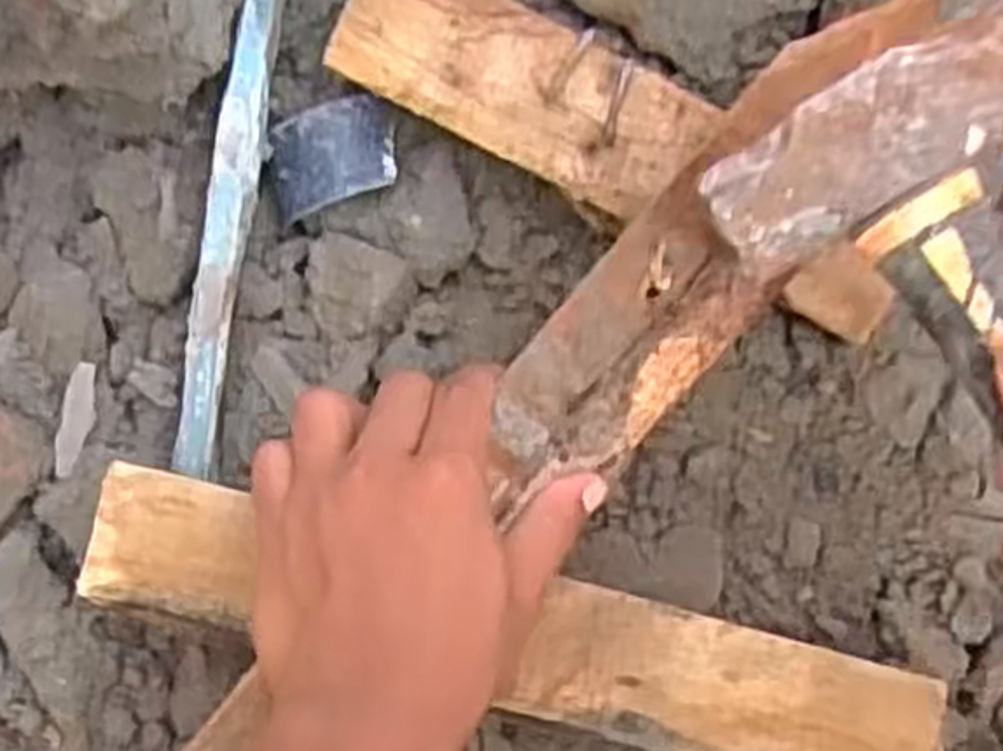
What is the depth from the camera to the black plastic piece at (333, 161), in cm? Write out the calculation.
Opposite edges: (270, 179), (394, 129)
True size across the line of sight ~ 5.8 cm
Size in pixels = sqrt((394 - 270)**2 + (179 - 129)**2) = 134 px
Focal length ~ 1290 px
Distance from the camera = focal length * true size / size in pixels = 1290 * 5.8 / 134 = 55.8 cm
